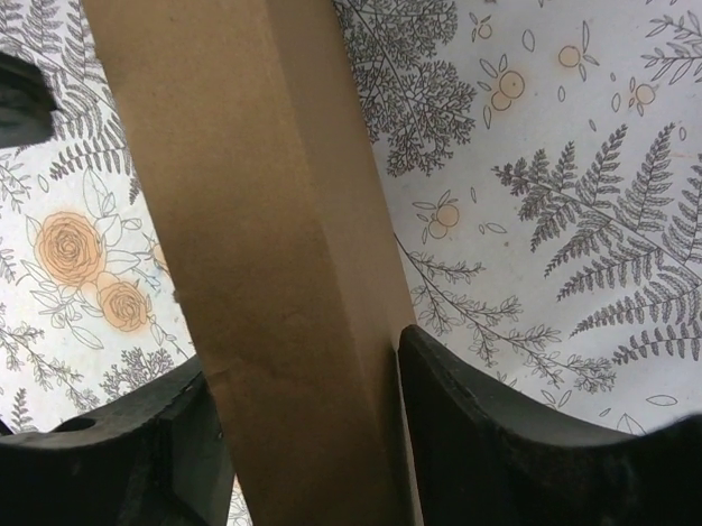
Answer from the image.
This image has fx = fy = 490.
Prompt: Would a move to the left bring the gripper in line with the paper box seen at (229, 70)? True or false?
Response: True.

